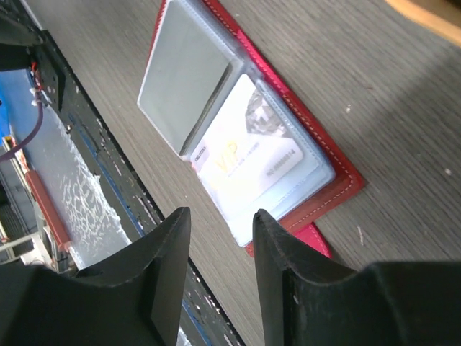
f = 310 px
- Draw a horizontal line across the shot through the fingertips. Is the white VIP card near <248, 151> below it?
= no
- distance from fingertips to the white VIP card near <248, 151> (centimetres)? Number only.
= 4.5
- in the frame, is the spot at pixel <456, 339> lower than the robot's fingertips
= yes
